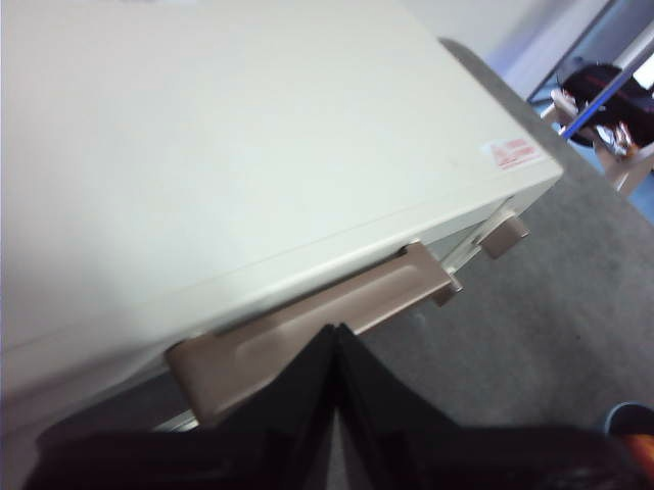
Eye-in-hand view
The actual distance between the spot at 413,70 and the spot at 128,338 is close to 253 millimeters.
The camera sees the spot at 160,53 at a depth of 228 millimeters.
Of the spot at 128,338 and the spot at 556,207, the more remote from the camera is the spot at 556,207.
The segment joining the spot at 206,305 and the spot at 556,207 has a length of 652 millimeters.
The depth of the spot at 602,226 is 711 millimeters.
